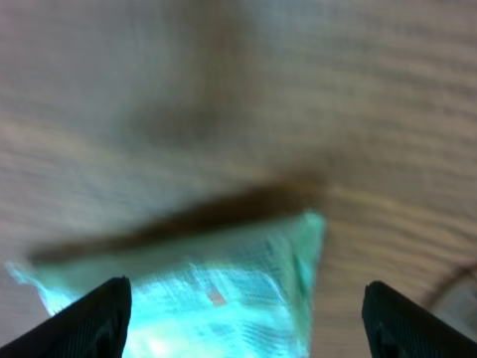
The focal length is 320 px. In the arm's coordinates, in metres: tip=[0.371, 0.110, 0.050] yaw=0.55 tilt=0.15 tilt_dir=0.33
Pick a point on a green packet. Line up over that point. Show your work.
Green packet: at (223, 283)
Going straight down, the gripper lands at: (231, 201)
Gap right in the picture ≈ -0.007 m
Gap up in the picture ≈ -0.030 m
Picture right, in the arm's axes = (cos(yaw), sin(yaw)) = (cos(0.55), sin(0.55)) = (0.853, 0.523)
Picture up, in the arm's axes = (-sin(yaw), cos(yaw)) = (-0.523, 0.853)
Move = gap right × picture right + gap up × picture up = -0.007 × (0.853, 0.523) + (-0.030) × (-0.523, 0.853) = (0.010, -0.029) m
New position = tip + move = (0.371, 0.110) + (0.010, -0.029) = (0.381, 0.081) m
Distance to move = √(0.010² + (-0.029)²) = 0.031 m
Lined up already (within 0.02 m)? 0.031 ≥ 0.02, so no
